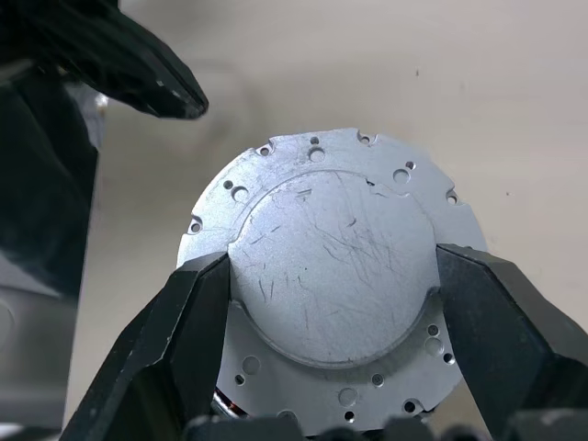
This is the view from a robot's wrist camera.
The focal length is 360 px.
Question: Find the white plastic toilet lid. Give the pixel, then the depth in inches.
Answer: I can't see the white plastic toilet lid here.

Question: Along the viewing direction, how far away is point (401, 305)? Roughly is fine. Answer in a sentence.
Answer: Point (401, 305) lies at roughly 4 inches from the camera.

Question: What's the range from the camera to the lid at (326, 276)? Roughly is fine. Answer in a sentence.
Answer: The estimated depth of the lid at (326, 276) from the camera is 4 inches.

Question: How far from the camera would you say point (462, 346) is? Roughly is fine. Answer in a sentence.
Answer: Relative to the camera, point (462, 346) sits at a depth of 3 inches.

